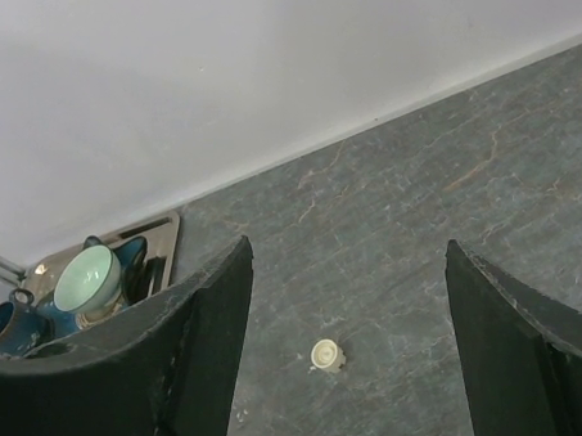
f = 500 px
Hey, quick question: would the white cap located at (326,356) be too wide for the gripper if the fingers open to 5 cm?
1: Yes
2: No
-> 2: No
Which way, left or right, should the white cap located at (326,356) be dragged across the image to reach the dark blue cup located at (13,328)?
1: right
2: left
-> 2: left
